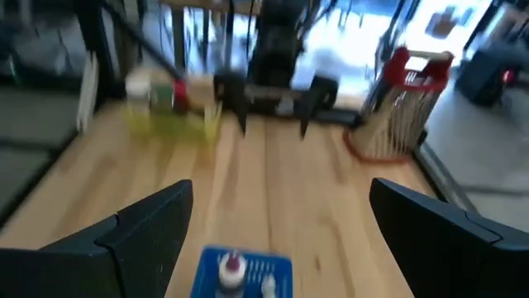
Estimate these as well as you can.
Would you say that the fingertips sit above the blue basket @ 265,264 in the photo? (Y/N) Y
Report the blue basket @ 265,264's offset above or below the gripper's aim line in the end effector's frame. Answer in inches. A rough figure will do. Down by 8 inches
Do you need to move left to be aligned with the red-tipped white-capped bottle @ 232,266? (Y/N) Y
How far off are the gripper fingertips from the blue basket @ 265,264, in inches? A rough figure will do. About 11 inches
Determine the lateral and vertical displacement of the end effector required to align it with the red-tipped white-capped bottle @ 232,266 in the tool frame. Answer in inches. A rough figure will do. Left by 2 inches, then down by 6 inches
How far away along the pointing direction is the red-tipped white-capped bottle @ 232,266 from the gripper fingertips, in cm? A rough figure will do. About 12 centimetres
